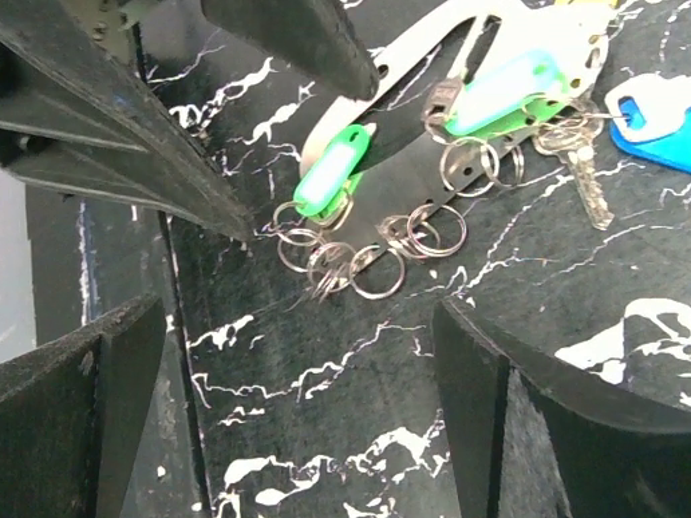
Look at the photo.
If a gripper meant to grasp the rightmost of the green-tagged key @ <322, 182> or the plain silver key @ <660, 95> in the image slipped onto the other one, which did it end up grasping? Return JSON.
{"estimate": "the green-tagged key"}
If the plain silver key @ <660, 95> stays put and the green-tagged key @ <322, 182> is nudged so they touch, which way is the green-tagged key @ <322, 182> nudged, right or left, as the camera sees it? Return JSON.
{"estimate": "right"}
